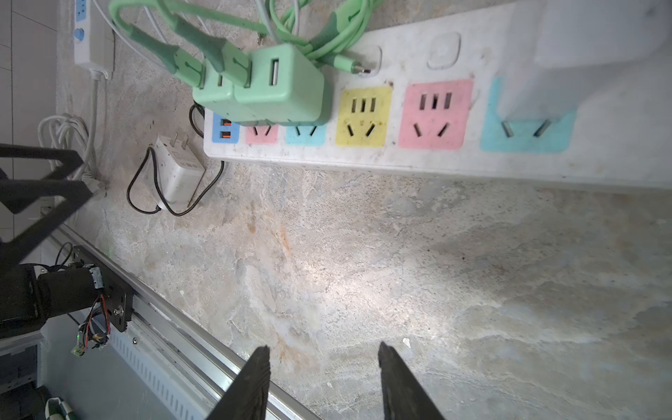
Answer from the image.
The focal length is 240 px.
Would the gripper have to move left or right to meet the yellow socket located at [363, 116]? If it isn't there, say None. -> right
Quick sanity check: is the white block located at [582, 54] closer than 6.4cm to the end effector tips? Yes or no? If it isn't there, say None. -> no
